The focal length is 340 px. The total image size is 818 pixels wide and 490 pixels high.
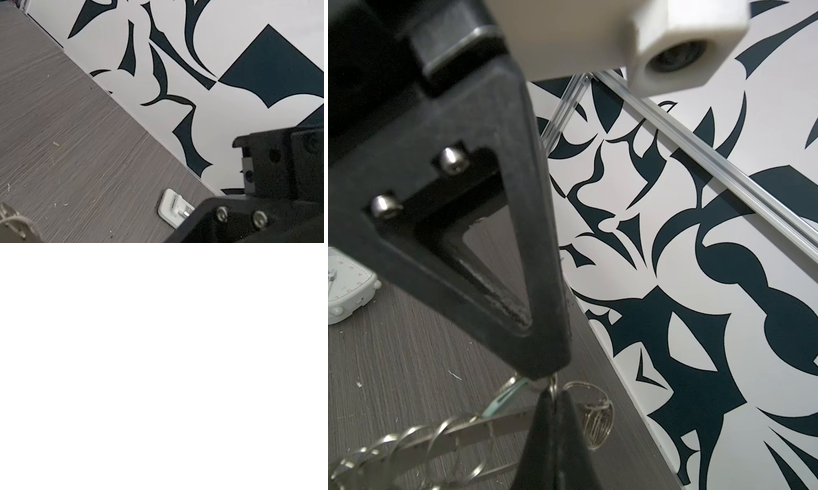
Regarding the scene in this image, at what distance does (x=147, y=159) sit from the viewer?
680 mm

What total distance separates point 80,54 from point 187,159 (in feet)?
1.135

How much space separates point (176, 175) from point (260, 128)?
0.191 meters

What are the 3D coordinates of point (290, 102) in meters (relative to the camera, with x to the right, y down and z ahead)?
(0.234, -0.031, 0.683)

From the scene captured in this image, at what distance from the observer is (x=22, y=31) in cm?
69.7

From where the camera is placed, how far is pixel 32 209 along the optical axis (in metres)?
0.458

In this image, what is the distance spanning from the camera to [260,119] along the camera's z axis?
715 millimetres

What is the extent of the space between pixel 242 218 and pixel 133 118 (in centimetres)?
60.6

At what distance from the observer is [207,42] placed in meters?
0.692

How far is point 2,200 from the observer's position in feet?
1.437

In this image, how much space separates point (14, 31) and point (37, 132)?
259 millimetres

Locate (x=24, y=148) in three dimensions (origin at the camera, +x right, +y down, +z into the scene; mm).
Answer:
(-222, 40, 514)

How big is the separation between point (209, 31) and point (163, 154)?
24.7cm

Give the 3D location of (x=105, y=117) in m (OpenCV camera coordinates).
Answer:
(-0.119, -0.007, 0.684)

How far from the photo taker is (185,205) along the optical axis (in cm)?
63.1

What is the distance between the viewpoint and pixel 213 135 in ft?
2.500

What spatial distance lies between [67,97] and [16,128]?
0.470 feet

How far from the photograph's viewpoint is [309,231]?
0.122 m
